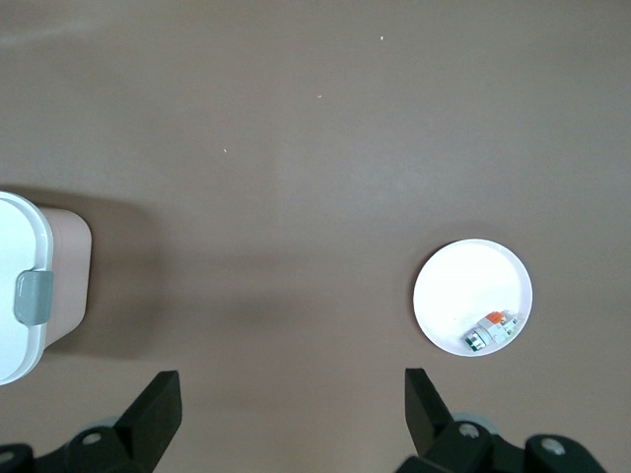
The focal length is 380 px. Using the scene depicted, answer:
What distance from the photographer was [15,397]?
619 millimetres

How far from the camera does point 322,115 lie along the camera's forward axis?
1.919 feet

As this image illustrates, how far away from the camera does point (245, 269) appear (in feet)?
1.976

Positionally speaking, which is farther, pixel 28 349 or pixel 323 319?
pixel 323 319

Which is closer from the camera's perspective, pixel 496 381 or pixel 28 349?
pixel 28 349

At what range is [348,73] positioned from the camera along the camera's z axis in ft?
1.903

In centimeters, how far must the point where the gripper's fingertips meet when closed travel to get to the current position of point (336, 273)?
44.1

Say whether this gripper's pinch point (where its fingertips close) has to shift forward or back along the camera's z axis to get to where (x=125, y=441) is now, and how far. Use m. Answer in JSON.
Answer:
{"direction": "back", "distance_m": 0.053}

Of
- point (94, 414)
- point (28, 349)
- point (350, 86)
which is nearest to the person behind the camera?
point (28, 349)

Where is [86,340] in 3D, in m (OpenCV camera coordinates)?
(-0.374, 0.166, 0.611)

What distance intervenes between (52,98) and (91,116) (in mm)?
65

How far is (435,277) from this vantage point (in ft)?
1.960

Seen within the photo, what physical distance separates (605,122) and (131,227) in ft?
2.484

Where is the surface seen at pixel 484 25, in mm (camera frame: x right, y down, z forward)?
(254, -324, 574)

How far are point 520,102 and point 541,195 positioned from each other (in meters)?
0.148

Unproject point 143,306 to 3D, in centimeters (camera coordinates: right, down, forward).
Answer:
(-27.9, 11.0, 60.7)

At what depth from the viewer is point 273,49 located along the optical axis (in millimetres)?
577

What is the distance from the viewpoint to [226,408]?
620 millimetres

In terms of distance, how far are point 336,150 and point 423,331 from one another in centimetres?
31.2

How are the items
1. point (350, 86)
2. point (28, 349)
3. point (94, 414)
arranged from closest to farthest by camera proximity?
point (28, 349), point (350, 86), point (94, 414)

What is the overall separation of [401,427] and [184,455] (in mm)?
361

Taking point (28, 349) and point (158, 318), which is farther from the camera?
point (158, 318)

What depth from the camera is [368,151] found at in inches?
23.20

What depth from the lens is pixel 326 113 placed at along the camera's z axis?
58.5cm

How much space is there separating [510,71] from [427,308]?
1.273 feet

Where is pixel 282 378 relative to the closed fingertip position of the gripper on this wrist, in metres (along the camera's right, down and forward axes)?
(-0.046, 0.168, 0.452)

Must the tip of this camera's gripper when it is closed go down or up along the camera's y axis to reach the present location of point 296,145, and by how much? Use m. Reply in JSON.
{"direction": "up", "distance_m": 0.203}
